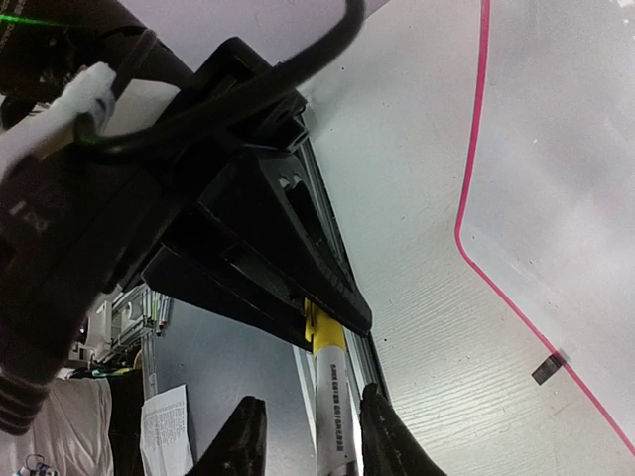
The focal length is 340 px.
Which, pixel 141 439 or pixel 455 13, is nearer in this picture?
pixel 455 13

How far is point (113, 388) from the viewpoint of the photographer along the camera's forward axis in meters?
0.855

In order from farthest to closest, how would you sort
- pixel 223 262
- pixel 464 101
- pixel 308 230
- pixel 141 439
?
pixel 141 439, pixel 464 101, pixel 308 230, pixel 223 262

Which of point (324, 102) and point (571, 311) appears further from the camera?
point (324, 102)

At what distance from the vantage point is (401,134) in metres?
0.407

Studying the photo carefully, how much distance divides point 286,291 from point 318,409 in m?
0.048

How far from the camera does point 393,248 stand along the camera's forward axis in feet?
1.226

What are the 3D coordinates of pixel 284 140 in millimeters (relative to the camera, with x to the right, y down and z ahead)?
(-11, -41, 137)

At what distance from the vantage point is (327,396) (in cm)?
8.9

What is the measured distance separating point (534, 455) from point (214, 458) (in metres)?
0.297

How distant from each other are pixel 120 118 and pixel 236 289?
0.065 meters

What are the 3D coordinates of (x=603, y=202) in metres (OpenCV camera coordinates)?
(0.156, -0.019, 0.135)

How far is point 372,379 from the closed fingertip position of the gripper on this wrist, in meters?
0.273

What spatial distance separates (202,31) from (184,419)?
0.708 metres

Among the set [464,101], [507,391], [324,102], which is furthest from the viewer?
[324,102]

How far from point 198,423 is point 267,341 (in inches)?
9.23

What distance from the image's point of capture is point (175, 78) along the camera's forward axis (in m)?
0.113

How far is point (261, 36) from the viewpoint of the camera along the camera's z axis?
0.539 metres

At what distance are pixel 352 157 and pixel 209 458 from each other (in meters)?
0.431

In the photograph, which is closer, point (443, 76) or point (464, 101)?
point (464, 101)

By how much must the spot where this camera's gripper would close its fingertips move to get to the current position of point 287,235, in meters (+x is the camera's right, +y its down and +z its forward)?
(-0.009, -0.052, 0.012)

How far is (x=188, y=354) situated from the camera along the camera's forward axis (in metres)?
0.592

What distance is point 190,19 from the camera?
1.576 ft

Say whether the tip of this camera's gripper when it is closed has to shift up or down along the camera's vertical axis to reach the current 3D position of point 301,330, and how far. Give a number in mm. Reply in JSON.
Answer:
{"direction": "up", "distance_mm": 18}

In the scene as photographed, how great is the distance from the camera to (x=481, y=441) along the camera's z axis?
0.248m

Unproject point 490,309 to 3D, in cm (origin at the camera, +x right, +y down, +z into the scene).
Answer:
(16.7, 6.6, 28.3)

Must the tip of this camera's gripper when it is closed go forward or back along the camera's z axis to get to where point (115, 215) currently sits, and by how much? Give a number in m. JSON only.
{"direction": "back", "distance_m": 0.046}
